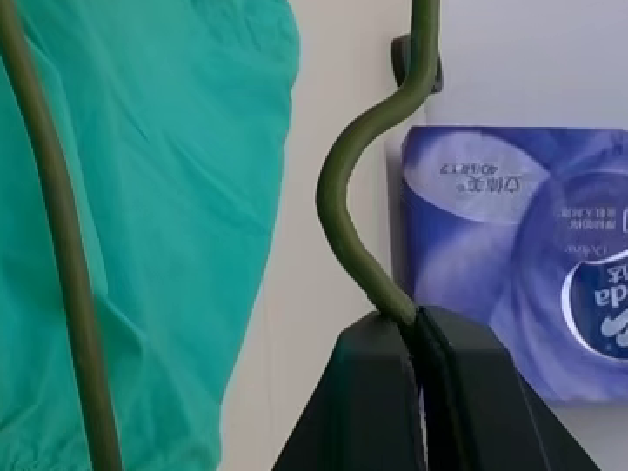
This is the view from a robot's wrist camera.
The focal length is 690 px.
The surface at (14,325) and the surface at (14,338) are 0.3 cm apart.
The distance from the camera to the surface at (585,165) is 56.2 cm.
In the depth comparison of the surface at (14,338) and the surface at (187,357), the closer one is the surface at (14,338).
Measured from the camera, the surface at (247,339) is 33.6 cm away.
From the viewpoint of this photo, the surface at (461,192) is 55.8 cm away.
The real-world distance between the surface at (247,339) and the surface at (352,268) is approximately 24.6 cm.
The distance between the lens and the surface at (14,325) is 19.3 cm.
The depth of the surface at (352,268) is 9.7 cm.
